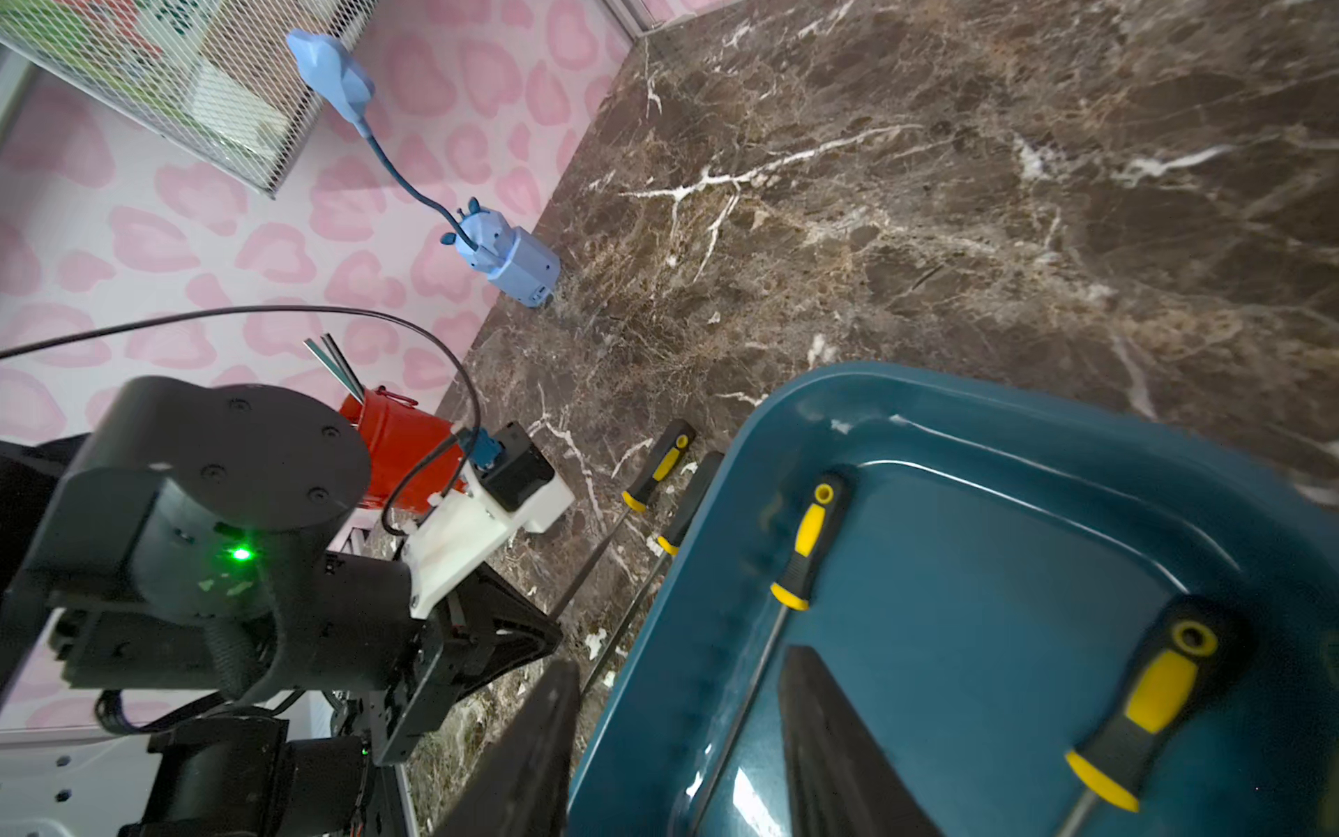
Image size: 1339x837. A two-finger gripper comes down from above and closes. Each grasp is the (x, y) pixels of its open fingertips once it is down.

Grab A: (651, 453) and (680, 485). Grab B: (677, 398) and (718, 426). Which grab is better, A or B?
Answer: A

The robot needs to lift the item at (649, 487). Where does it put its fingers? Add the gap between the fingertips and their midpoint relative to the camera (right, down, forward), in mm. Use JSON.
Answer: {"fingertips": [[628, 513], [701, 418]], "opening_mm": 77, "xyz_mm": [0, 29, 307]}

